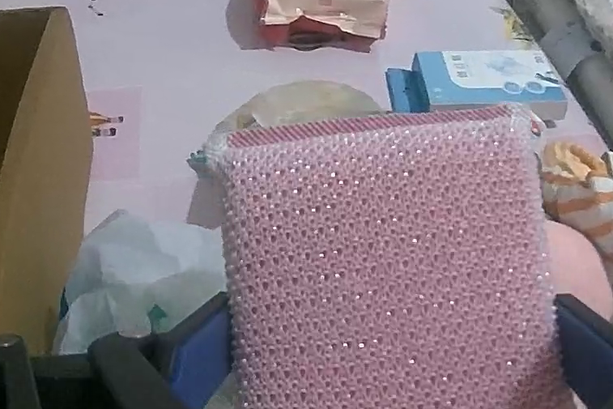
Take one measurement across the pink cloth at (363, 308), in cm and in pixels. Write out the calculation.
Physical span ≈ 7.0 cm
Edge pixels: (234, 324), (552, 286)
Apparent span = √((552 − 234)² + (324 − 286)²) = 320 px
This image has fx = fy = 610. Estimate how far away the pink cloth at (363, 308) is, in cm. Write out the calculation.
Distance from the camera = focal length × physical span / apparent span = 610 × 7.0 / 320 = 13.3 cm
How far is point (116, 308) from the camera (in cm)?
19.2
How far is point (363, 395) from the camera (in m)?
0.121
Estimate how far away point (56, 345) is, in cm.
20.1
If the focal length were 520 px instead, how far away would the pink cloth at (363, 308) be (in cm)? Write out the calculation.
Distance from the camera = focal length × physical span / apparent span = 520 × 7.0 / 320 = 11.4 cm
